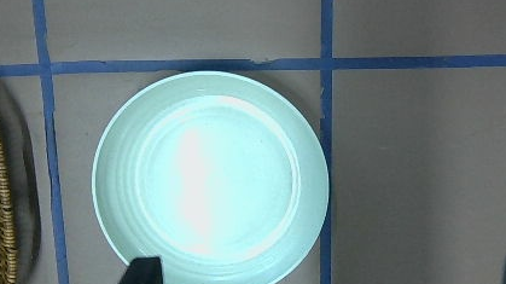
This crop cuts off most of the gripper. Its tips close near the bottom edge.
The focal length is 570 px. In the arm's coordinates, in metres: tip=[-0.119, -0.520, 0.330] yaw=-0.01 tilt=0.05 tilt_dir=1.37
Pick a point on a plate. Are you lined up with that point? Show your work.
Plate: at (210, 180)
Spot straight below the gripper: (310, 124)
Error right in the image ≈ -0.087 m
Error up in the image ≈ -0.050 m
Image right, in the arm's axes = (cos(yaw), sin(yaw)) = (cos(-0.01), sin(-0.01)) = (1.000, -0.010)
Image up, in the arm's axes = (-sin(yaw), cos(yaw)) = (0.010, 1.000)
Move = error right × image right + error up × image up = -0.087 × (1.000, -0.010) + (-0.050) × (0.010, 1.000) = (-0.087, -0.049) m
Goal = tip + move = (-0.119, -0.520) + (-0.087, -0.049) = (-0.206, -0.569) m
Length of the move = √((-0.087)² + (-0.049)²) = 0.100 m
Lined up (within 0.02 m)? 0.100 ≥ 0.02, so no
